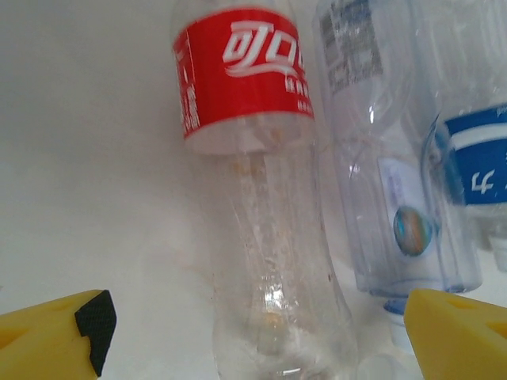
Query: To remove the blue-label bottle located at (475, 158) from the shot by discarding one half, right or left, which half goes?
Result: right
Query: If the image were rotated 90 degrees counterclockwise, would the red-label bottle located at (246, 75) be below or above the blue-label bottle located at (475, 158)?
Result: below
